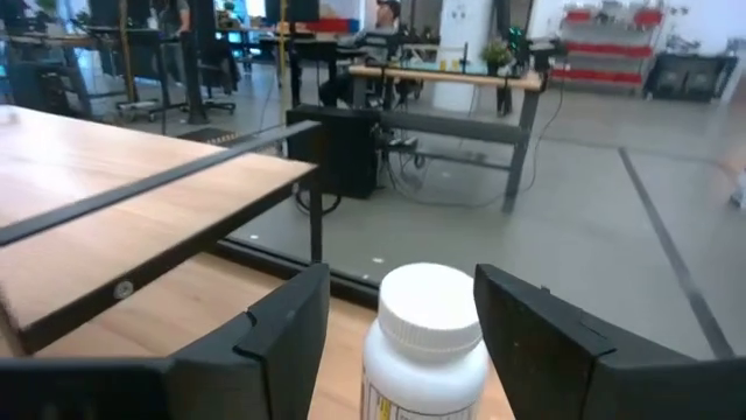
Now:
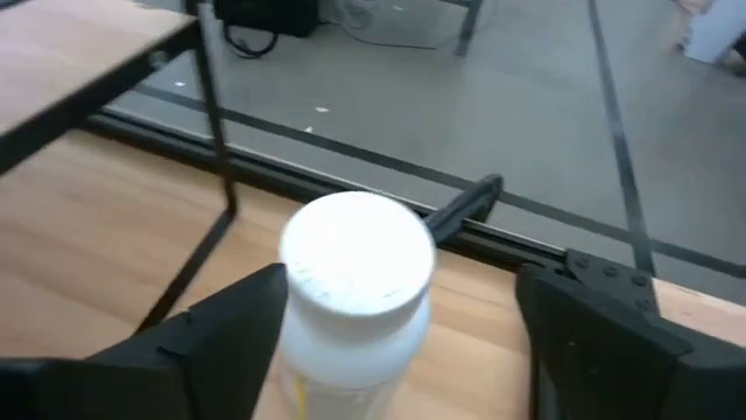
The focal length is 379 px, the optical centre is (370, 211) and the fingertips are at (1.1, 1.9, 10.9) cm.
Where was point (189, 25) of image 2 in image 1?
[314, 167]
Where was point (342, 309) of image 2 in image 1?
[419, 325]
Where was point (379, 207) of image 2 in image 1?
[443, 273]
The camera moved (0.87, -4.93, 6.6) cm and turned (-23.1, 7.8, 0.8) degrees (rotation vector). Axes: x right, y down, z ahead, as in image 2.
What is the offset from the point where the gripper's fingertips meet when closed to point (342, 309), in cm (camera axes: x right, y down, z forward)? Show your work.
In image 1: (419, 325)
Lens distortion: small
Without the rotation = (419, 325) rotated by (23.1, -7.8, -0.8) degrees = (366, 168)
Shift in y = 168 − 309 = -141 px
Pixels from centre = 168 − 211 = -43 px
Depth = (focal length × move down − pixels from centre × move ahead) / shift = (379 × (-4.93) − (-43) × 6.6) / (-141) = (-1868.47 − (-283.8)) / (-141) = -1584.67 / (-141) = 11.2 cm
Right of the camera = (x − centre x) × depth / focal length = (342 − 370) × 11.2 / 379 = -0.8 cm
Down from the camera = (y − centre y) × depth / focal length = (309 − 211) × 11.2 / 379 = 2.9 cm
Offset = (right, down, depth) − fingertips = (-0.8, 2.9, 11.2) − (1.1, 1.9, 10.9) = (-1.9, 1.0, 0.3) cm
If I closed now, would that point be between the fingertips? maybe
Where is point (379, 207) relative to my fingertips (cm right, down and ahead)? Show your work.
In image 1: (443, 273)
Lens distortion: small
Without the rotation = (443, 273) rotated by (23.1, -7.8, -0.8) degrees = (390, 117)
Shift in y = 117 − 207 = -90 px
Pixels from centre = 117 − 211 = -94 px
Depth = (focal length × move down − pixels from centre × move ahead) / shift = (379 × (-4.93) − (-94) × 6.6) / (-90) = (-1868.47 − (-620.4)) / (-90) = -1248.07 / (-90) = 13.9 cm
Right of the camera = (x − centre x) × depth / focal length = (379 − 370) × 13.9 / 379 = 0.3 cm
Down from the camera = (y − centre y) × depth / focal length = (207 − 211) × 13.9 / 379 = -0.1 cm
Offset = (right, down, depth) − fingertips = (0.3, -0.1, 13.9) − (1.1, 1.9, 10.9) = (-0.8, -2.0, 3.0) cm
If I closed now, would that point be between the fingertips? no
